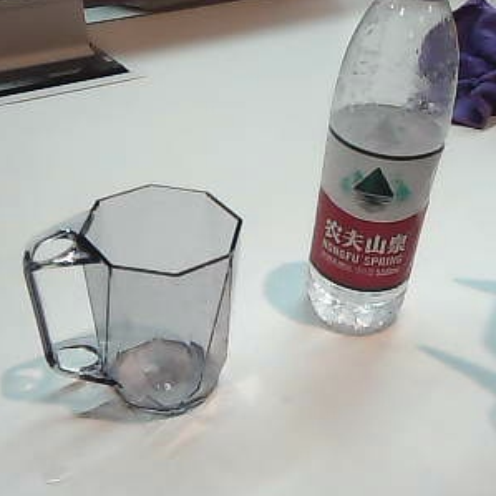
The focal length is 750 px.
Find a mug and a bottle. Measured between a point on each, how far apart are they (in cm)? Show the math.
Mug: at (153, 246), depth ≈ 40.5 cm
Bottle: at (395, 87), depth ≈ 37.5 cm
Offset in the image plane ≈ 14.6 cm
Depth offset = 40.5 - 37.5 = 3.0 cm
Total distance = √(offset in the image plane² + depth offset²) = √(14.6² + 3.0²) = 14.9 cm
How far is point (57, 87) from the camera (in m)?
0.730
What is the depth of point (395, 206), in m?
0.412
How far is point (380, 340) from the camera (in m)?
0.471
